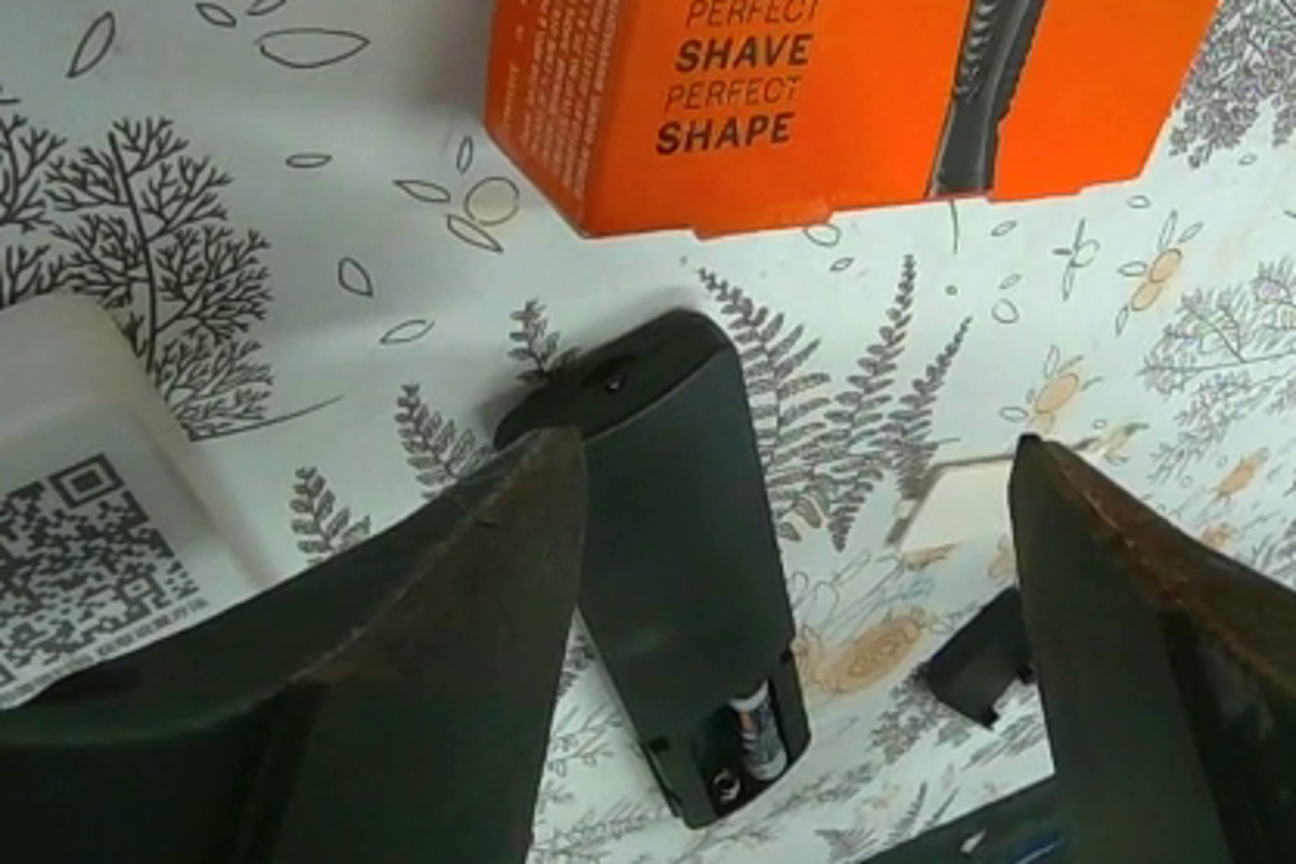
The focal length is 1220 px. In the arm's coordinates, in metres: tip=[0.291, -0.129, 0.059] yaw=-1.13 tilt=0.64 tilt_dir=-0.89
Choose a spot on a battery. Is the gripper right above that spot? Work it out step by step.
Battery: pixel (759, 738)
Where the gripper would land: (623, 274)
Gap right in the image ≈ 0.013 m
Gap up in the image ≈ -0.132 m
Image right, in the arm's axes = (cos(yaw), sin(yaw)) = (cos(-1.13), sin(-1.13)) = (0.427, -0.904)
Image up, in the arm's axes = (-sin(yaw), cos(yaw)) = (0.904, 0.427)
Move = gap right · image right + gap up · image up = 0.013 · (0.427, -0.904) + (-0.132) · (0.904, 0.427) = (-0.114, -0.068) m
New position = tip + move = (0.291, -0.129) + (-0.114, -0.068) = (0.177, -0.197) m
Distance to move = √((-0.114)² + (-0.068)²) = 0.133 m
Lined up (within 0.02 m)? 0.133 ≥ 0.02, so no
